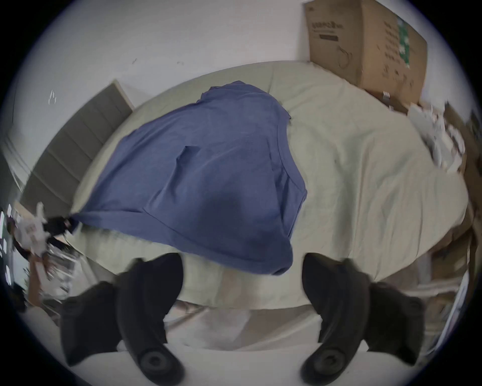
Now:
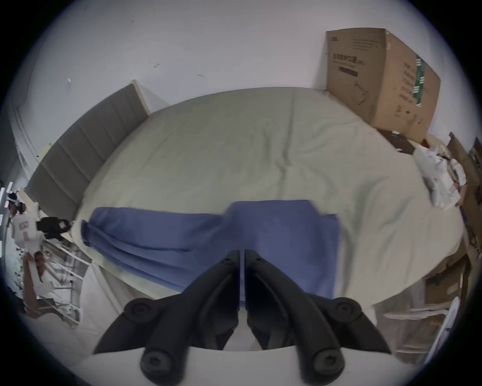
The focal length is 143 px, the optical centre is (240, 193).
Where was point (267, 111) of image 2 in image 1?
[246, 82]
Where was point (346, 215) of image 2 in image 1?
[338, 165]
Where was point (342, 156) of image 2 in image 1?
[327, 110]
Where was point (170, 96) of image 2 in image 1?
[152, 88]
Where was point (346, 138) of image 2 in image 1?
[331, 96]
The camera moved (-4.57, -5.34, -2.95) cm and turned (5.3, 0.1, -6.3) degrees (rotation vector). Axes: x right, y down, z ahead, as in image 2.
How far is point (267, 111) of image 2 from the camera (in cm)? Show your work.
Match in image 1: (246, 82)
Lens distortion: too large to triangulate
Depth by eye ≈ 52.5 cm
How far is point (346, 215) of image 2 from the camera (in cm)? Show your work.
Match in image 1: (338, 165)
Lens distortion: too large to triangulate
Depth by eye ≈ 22.5 cm
